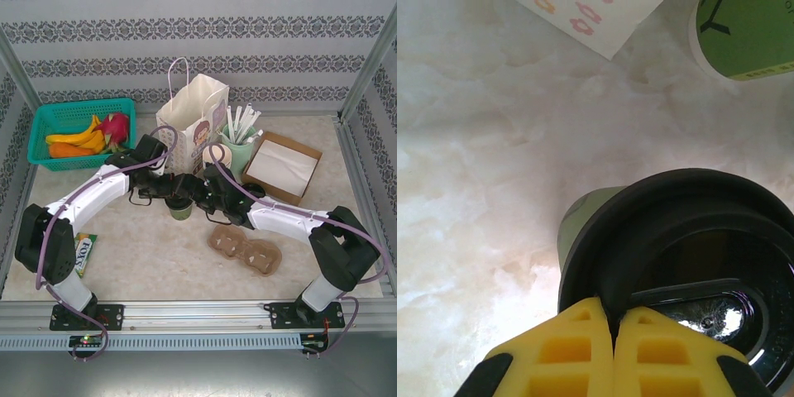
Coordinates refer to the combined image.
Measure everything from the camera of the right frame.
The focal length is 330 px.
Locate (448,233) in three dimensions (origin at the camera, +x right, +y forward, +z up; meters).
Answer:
(-0.084, 0.190, -0.020)

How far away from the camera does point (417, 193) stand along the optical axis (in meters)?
0.184

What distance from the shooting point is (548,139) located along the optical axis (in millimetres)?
198

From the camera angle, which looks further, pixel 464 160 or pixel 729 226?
pixel 464 160

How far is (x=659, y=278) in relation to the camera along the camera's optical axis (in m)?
0.089

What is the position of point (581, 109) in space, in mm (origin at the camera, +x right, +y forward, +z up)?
(-8, 201, 55)

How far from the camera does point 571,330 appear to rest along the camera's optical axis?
7.4 cm

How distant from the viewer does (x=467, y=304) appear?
19.6cm

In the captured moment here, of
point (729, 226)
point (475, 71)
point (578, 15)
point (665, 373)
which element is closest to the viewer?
point (665, 373)

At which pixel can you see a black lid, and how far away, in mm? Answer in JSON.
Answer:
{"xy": [701, 264], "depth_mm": 91}

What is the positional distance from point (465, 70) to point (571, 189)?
0.090 metres

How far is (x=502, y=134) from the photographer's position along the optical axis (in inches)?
7.54

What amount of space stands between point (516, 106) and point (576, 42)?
0.053 meters

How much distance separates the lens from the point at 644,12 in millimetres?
136

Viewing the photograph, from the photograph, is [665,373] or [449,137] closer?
[665,373]

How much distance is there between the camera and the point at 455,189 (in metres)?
0.188

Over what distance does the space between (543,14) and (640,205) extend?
0.145 meters
